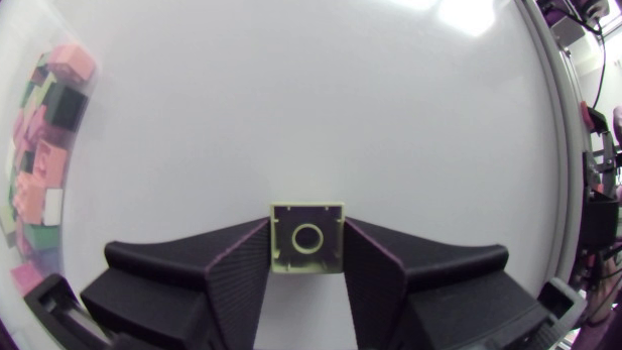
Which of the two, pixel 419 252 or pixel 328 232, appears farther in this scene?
pixel 328 232

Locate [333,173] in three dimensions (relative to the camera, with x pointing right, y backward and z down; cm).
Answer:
(1.2, -12.2, 0.0)

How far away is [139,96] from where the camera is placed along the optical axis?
4.57 inches

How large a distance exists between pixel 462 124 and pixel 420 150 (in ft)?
0.14

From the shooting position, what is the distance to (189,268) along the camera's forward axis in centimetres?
4.0

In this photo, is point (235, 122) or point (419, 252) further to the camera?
point (235, 122)

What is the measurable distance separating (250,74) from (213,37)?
0.04 metres

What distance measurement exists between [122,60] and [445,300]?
0.741 feet

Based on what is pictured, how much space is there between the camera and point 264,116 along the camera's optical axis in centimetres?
12.2

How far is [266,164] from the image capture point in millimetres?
120

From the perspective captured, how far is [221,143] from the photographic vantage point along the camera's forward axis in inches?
4.67

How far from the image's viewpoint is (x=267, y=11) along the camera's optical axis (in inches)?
5.04

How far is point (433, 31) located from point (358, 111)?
0.11 m

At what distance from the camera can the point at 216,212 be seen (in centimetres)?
11.5

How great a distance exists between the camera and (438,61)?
13.5 cm

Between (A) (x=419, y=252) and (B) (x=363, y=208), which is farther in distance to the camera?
(B) (x=363, y=208)

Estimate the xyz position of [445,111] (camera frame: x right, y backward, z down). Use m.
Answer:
(0.091, -0.132, -0.042)
